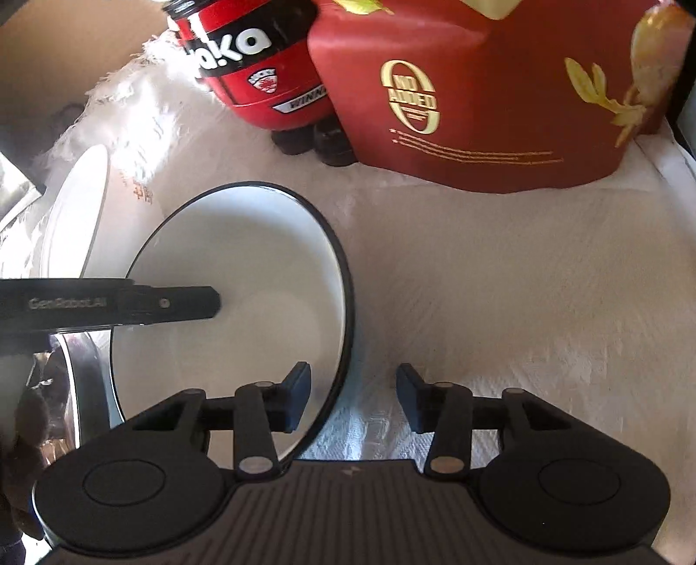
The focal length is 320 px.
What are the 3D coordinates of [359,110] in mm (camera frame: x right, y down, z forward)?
(4, -100, 157)

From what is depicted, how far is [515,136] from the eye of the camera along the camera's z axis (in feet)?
0.426

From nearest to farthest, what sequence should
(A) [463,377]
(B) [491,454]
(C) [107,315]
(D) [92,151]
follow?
(C) [107,315] → (B) [491,454] → (A) [463,377] → (D) [92,151]

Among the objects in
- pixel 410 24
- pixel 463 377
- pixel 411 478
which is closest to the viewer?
pixel 411 478

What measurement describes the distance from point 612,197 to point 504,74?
0.419ft

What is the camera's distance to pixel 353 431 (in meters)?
0.164

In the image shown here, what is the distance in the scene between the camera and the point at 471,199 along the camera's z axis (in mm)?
185

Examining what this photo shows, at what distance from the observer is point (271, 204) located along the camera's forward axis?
133mm

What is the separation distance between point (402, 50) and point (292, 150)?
0.144m

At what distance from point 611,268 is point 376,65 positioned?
0.168 m

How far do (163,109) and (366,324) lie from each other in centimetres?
27.6

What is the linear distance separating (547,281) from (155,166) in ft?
1.086

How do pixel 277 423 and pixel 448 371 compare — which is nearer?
pixel 277 423

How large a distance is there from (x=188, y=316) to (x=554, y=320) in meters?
0.195

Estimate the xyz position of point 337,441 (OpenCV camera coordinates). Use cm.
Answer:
(-0.8, 8.0, 16.4)

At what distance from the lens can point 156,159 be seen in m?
0.249

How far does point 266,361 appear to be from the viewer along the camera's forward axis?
0.534ft

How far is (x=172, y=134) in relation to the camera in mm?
241

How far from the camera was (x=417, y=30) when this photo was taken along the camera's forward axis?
9.0 cm

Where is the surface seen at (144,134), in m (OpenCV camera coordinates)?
(-0.208, -0.159, 0.248)

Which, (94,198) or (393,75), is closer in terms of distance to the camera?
(393,75)

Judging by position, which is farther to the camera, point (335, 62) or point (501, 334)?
point (501, 334)

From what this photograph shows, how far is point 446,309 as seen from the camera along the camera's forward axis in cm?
17.0
